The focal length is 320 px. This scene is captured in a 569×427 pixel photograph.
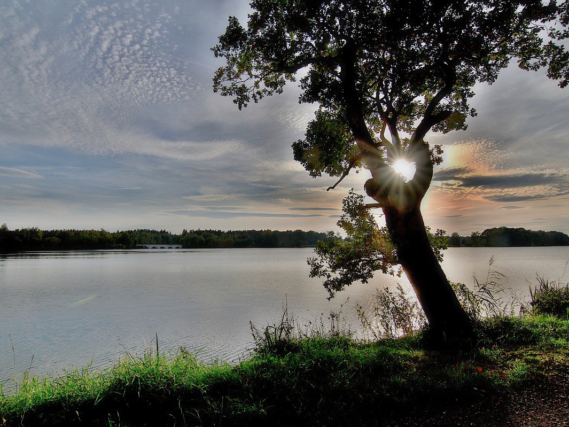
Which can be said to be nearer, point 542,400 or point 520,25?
point 542,400

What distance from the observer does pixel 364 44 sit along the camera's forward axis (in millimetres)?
6736

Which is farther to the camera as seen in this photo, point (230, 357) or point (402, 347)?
point (230, 357)

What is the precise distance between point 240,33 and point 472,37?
16.3 ft

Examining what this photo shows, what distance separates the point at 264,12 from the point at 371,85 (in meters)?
3.08

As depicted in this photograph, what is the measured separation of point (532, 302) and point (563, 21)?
7.11m

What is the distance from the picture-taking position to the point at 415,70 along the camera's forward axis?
6.85m

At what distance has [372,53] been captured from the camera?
7.14 meters

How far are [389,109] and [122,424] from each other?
7.40 m

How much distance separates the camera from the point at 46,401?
370 cm

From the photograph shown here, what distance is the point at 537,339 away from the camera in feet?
19.2

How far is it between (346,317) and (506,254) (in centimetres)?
6843

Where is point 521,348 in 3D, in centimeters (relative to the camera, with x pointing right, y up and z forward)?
(388, -221, 543)

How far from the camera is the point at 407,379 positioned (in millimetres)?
4183

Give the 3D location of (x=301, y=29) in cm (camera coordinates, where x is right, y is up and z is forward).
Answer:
(36, 412, 722)

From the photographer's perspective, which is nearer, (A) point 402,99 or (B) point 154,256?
(A) point 402,99

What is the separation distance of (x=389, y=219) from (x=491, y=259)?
585cm

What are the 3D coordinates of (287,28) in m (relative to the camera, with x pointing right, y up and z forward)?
(0.05, 4.25, 7.37)

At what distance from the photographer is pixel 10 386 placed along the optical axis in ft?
20.3

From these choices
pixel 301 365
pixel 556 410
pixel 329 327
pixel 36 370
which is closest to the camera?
pixel 556 410

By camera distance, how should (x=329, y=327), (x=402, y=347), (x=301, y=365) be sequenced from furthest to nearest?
(x=329, y=327) → (x=402, y=347) → (x=301, y=365)

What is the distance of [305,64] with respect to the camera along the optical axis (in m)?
7.71

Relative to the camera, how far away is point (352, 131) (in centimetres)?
723
